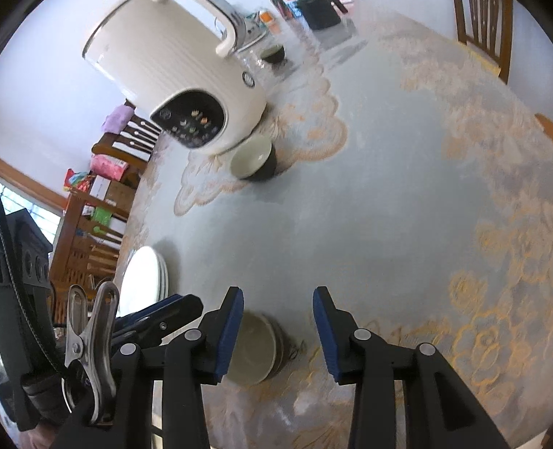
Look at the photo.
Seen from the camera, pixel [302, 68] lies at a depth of 0.343m.
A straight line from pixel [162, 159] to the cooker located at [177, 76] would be 0.351m long.
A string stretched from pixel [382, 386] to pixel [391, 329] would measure 0.102m.
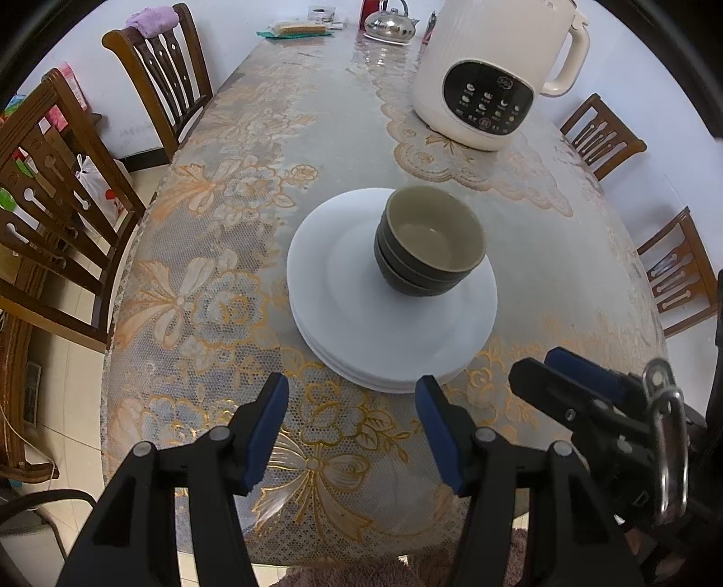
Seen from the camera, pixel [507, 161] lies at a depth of 0.293m.
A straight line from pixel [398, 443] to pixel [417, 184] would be 0.218m long.
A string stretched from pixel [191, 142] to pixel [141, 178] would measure 1.426m.
